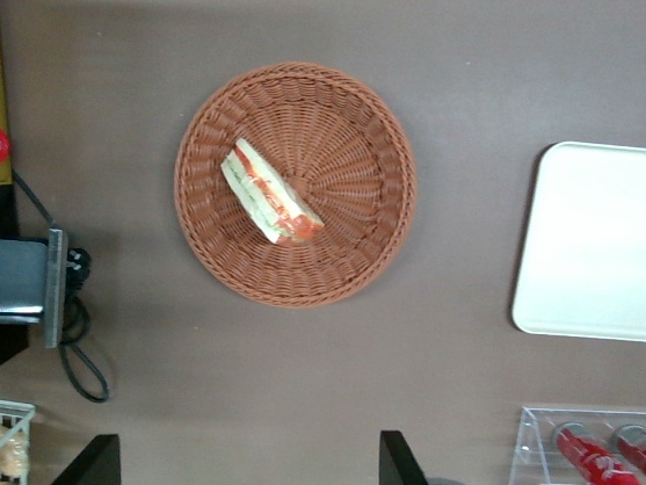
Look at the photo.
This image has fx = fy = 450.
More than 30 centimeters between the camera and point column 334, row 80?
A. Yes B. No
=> A.
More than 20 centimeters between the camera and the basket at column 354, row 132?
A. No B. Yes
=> B.
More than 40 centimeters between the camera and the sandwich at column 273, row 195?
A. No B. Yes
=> B.
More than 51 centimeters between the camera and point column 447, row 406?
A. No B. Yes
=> B.
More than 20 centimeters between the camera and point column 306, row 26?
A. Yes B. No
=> A.
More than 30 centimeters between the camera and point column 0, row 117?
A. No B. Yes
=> B.
